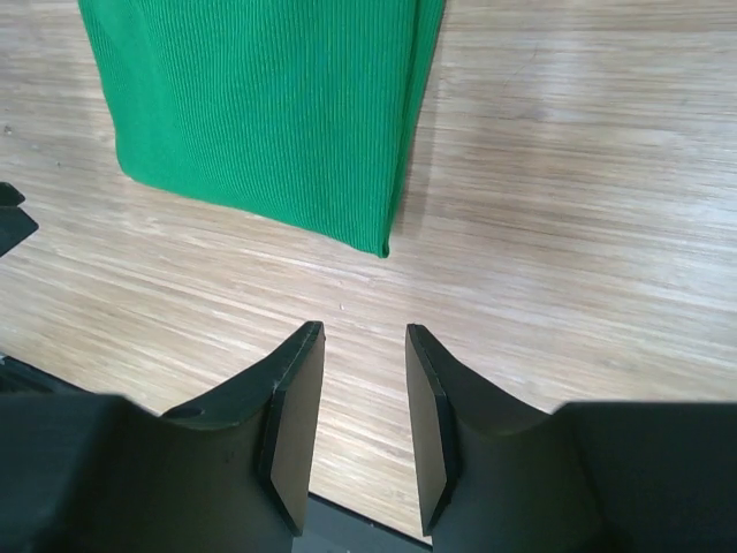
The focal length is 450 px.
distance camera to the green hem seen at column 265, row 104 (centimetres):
17
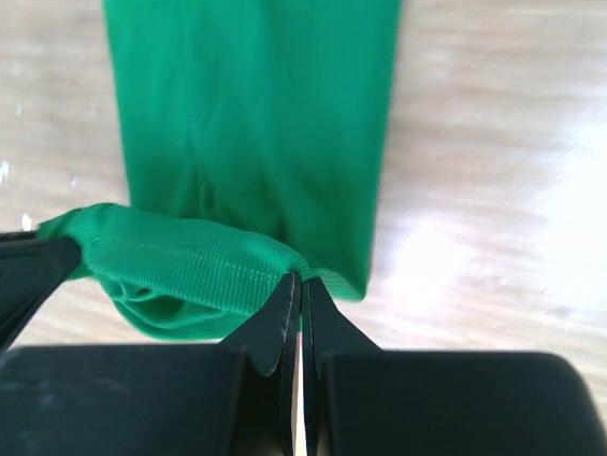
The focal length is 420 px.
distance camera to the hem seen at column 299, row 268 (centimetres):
15
